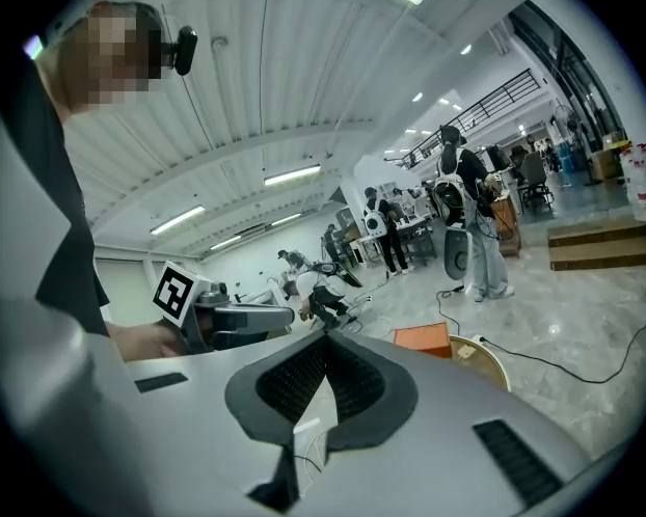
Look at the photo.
Question: Point to an orange box.
Answer: 423,337

